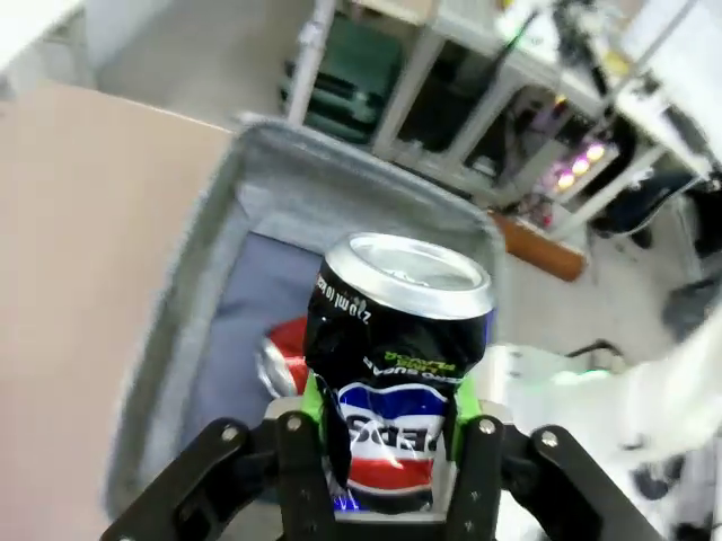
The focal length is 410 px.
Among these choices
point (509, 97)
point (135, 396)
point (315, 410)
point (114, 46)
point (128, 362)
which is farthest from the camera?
point (114, 46)

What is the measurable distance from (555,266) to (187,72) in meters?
1.78

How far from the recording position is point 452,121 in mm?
1319

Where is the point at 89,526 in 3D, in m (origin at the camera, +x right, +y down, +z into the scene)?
(-0.194, 0.179, 0.205)

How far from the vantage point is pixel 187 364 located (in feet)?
0.93

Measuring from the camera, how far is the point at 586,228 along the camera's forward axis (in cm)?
178.6

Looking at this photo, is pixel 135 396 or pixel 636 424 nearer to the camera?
pixel 135 396

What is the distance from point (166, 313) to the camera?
0.25 metres

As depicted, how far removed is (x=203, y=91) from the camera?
1.47m

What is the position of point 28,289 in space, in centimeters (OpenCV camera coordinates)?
(-27.6, 1.0, 26.0)

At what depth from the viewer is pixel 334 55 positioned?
47.98 inches

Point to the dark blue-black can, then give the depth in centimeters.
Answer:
(397, 373), 10.8 centimeters

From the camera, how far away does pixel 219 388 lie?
28.5 cm

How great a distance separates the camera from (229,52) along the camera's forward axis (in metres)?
1.62

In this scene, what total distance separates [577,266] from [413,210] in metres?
1.57

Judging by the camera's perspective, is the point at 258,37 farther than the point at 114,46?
Yes

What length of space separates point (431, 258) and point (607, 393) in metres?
0.39

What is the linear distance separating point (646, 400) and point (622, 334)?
162.7 cm
